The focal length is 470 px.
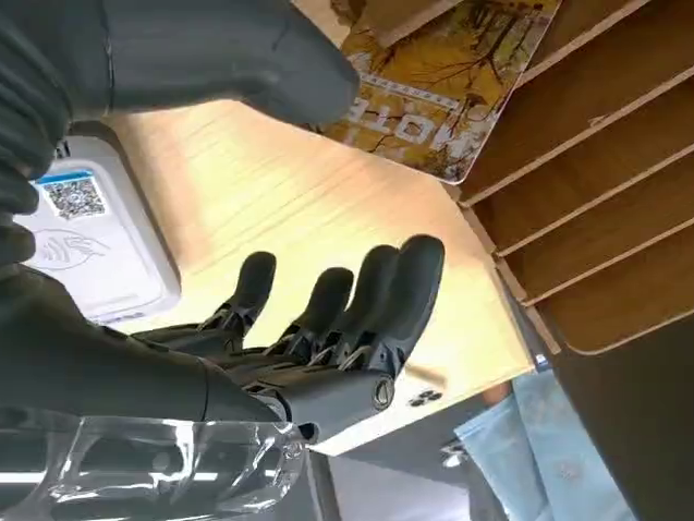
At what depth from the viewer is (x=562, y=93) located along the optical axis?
6.35 inches

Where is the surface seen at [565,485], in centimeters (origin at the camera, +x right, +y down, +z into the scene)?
(35.1, 36.0, 74.1)

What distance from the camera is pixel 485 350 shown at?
1.638 feet

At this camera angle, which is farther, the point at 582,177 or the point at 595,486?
the point at 595,486

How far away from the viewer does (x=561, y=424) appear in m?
0.77

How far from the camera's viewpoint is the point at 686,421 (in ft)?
0.76

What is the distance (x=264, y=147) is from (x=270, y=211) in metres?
0.05

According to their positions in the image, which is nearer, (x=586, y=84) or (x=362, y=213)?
(x=586, y=84)

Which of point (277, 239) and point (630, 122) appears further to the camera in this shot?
point (277, 239)

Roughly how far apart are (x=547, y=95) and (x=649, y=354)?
178 millimetres

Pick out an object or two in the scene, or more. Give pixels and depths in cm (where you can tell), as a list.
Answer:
- wooden compartment box (644, 131): 16.1 cm
- yellow picture card (447, 75)
- white sensor (94, 233): 22.8 cm

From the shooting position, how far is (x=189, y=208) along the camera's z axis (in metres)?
0.25

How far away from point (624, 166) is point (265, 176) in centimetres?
16.5

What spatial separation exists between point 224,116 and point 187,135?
20 mm

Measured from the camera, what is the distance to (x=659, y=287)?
17.8 centimetres

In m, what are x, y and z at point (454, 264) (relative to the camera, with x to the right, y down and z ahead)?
(0.084, 0.003, 0.366)

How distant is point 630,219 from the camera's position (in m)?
0.17

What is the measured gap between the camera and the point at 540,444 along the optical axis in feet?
2.55
